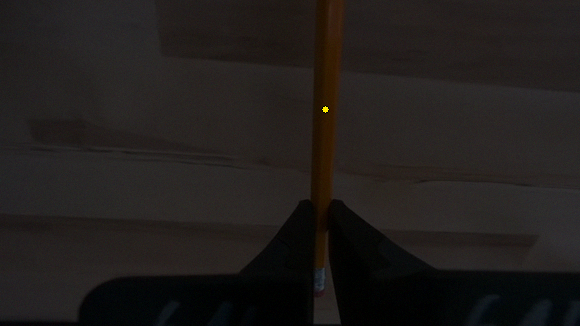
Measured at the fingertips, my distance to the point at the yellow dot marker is 4.0 centimetres.
